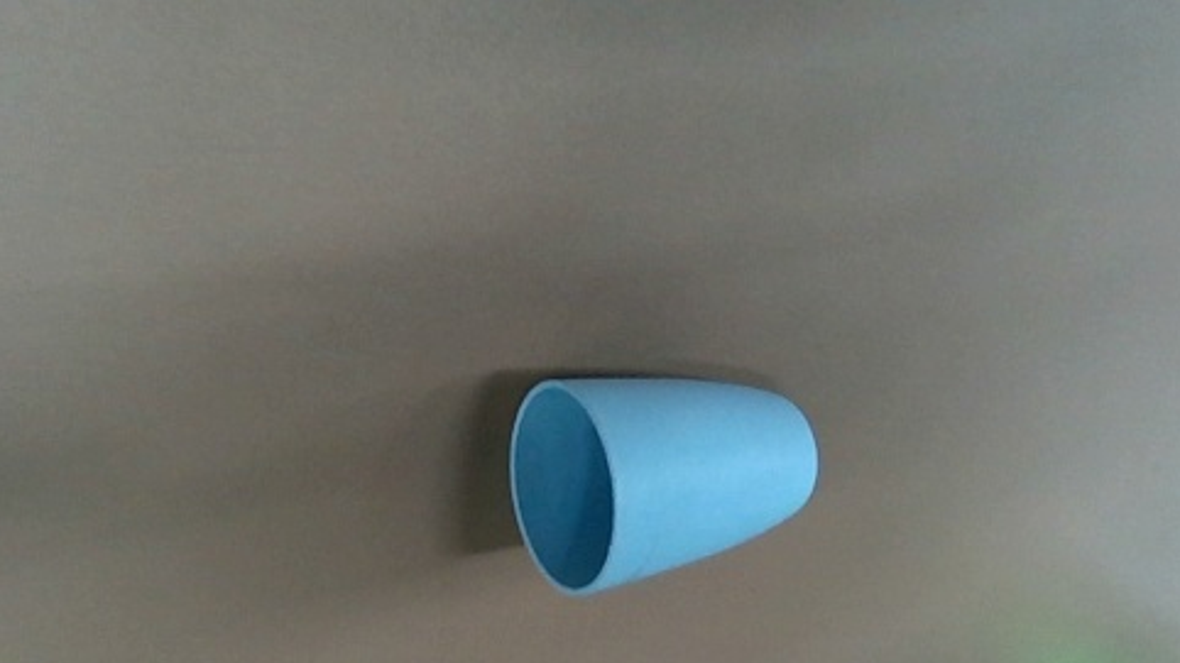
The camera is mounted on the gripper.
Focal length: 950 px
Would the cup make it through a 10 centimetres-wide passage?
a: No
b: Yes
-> b: Yes
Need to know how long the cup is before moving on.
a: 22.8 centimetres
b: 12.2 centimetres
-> b: 12.2 centimetres
